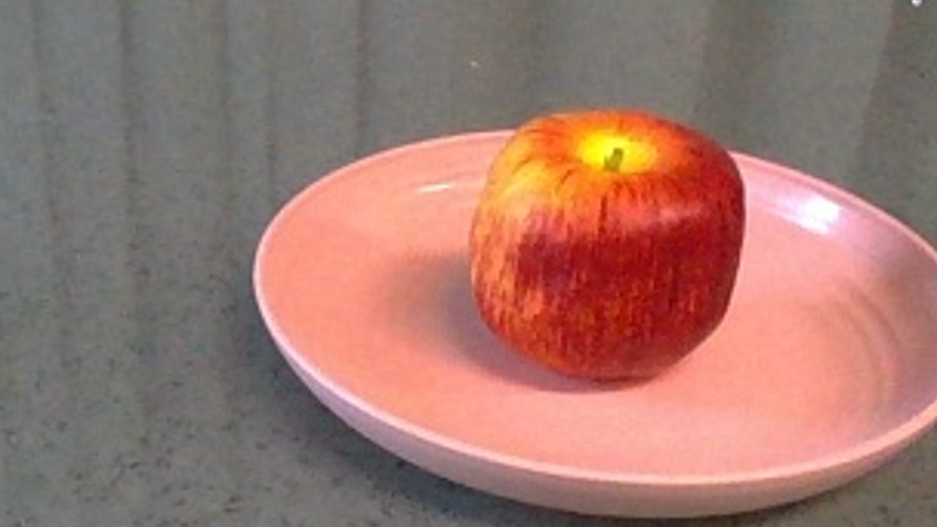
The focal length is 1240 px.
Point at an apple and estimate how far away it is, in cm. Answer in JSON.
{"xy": [611, 208], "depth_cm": 29.4}
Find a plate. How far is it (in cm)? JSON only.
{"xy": [839, 355], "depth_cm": 34.1}
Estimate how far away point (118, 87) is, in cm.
55.8
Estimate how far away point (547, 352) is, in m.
0.32
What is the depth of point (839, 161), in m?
0.49
